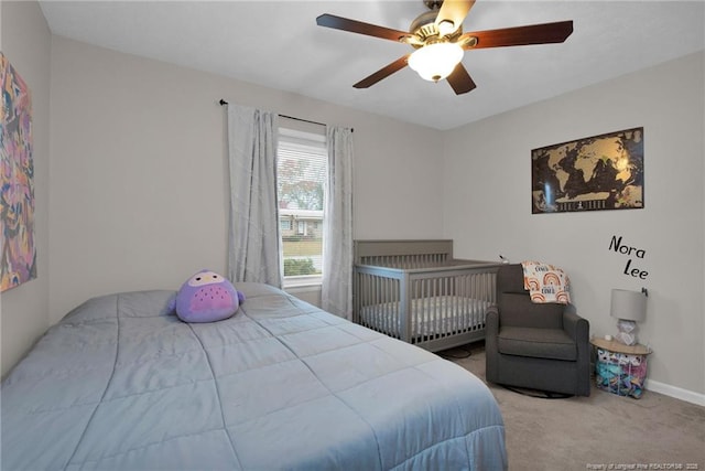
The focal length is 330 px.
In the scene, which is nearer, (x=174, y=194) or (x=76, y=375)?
(x=76, y=375)

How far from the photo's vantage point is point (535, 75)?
2.71 m

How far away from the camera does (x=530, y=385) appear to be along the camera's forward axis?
2.43 metres

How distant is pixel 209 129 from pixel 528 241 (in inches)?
125

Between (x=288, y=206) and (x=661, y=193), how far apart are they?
9.96ft

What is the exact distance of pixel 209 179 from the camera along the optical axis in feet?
8.94

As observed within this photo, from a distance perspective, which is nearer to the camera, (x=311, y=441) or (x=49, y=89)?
(x=311, y=441)

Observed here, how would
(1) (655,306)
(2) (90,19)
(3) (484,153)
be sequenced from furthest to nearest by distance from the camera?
(3) (484,153), (1) (655,306), (2) (90,19)

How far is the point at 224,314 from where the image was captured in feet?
6.32

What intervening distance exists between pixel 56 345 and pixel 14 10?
1567 millimetres

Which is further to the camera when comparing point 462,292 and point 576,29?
point 462,292

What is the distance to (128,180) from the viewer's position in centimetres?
242

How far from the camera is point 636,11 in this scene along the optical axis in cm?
191

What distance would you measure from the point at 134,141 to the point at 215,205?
2.34 feet

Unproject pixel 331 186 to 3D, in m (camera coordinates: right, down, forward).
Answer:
(-0.21, -0.48, 3.26)

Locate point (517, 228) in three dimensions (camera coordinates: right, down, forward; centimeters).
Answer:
(172, -7, 348)

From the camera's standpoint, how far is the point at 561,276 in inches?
116

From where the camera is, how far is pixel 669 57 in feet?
8.00

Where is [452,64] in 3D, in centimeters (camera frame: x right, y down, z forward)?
(49, -83, 162)

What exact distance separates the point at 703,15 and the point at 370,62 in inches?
79.7

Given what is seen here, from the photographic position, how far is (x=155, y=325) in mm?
1785

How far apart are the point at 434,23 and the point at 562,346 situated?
7.32ft

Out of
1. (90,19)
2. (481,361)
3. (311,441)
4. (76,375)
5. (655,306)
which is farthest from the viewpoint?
(481,361)
